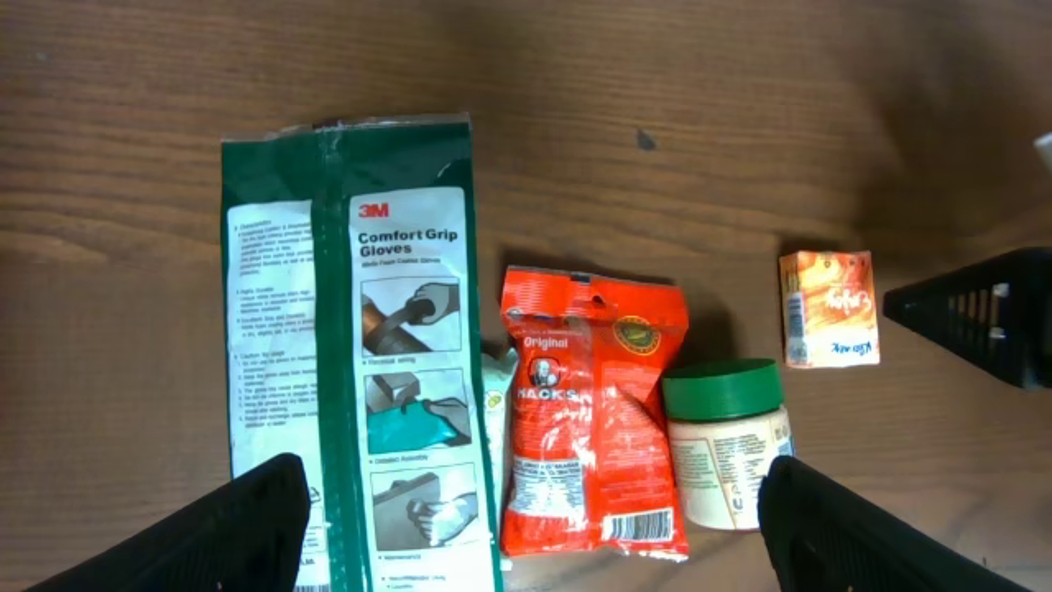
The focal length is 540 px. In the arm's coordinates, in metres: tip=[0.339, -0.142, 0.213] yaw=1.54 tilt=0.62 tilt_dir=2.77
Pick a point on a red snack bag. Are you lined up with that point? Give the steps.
Red snack bag: pixel (585, 410)
Spot straight below the gripper: (444, 406)
Error right in the picture ≈ 0.077 m
Error up in the picture ≈ -0.004 m
Picture right, in the arm's axes = (cos(yaw), sin(yaw)) = (cos(1.54), sin(1.54)) = (0.031, 1.000)
Picture up, in the arm's axes = (-sin(yaw), cos(yaw)) = (-1.000, 0.031)
Move = error right × picture right + error up × picture up = 0.077 × (0.031, 1.000) + (-0.004) × (-1.000, 0.031) = (0.006, 0.077) m
New position = tip + move = (0.339, -0.142) + (0.006, 0.077) = (0.345, -0.065) m
Distance to move = √(0.006² + 0.077²) = 0.077 m
Lined up (within 0.02 m)? 0.077 ≥ 0.02, so no
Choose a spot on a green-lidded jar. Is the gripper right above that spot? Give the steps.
Green-lidded jar: pixel (722, 444)
Spot straight below the gripper: (444, 406)
Error right in the picture ≈ 0.143 m
Error up in the picture ≈ -0.021 m
Picture right, in the arm's axes = (cos(yaw), sin(yaw)) = (cos(1.54), sin(1.54)) = (0.031, 1.000)
Picture up, in the arm's axes = (-sin(yaw), cos(yaw)) = (-1.000, 0.031)
Move = error right × picture right + error up × picture up = 0.143 × (0.031, 1.000) + (-0.021) × (-1.000, 0.031) = (0.025, 0.142) m
New position = tip + move = (0.339, -0.142) + (0.025, 0.142) = (0.364, 0.000) m
Distance to move = √(0.025² + 0.142²) = 0.144 m
Lined up (within 0.02 m)? 0.144 ≥ 0.02, so no
